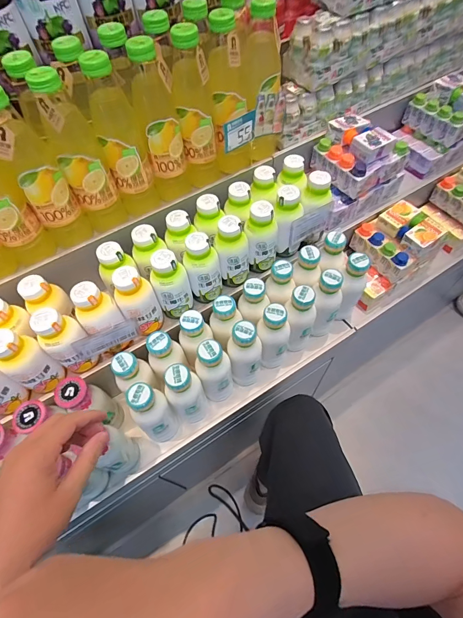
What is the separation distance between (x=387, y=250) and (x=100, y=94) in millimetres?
596

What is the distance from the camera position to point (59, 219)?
1.747 feet

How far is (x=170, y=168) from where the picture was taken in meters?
0.585

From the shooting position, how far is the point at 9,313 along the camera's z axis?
1.679 feet

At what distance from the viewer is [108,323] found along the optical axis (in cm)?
54.4

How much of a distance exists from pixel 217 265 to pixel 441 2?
2.314 ft

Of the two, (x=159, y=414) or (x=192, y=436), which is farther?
(x=192, y=436)

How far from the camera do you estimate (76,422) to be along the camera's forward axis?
1.120ft

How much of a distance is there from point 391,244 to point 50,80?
655mm

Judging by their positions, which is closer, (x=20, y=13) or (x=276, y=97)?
(x=20, y=13)

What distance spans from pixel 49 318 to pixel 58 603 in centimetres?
39.2

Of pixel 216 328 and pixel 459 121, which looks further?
pixel 459 121

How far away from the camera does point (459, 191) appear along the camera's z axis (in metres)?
0.820

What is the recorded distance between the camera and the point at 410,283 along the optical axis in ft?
2.665

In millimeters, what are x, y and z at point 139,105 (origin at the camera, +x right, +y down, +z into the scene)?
(-139, -307, 511)

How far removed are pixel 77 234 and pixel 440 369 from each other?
54.70 inches

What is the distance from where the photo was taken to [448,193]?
836 mm

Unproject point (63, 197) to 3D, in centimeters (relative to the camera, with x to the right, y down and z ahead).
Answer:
(-25.8, -17.0, 51.9)

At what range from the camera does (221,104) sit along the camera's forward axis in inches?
22.24

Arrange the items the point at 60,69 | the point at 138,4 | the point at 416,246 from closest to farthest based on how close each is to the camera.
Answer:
the point at 60,69 → the point at 138,4 → the point at 416,246

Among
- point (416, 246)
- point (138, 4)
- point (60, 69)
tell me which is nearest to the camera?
point (60, 69)

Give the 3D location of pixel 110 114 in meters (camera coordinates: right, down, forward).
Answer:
(-0.176, -0.282, 0.491)

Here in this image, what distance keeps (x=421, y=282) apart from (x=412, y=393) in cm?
72.3
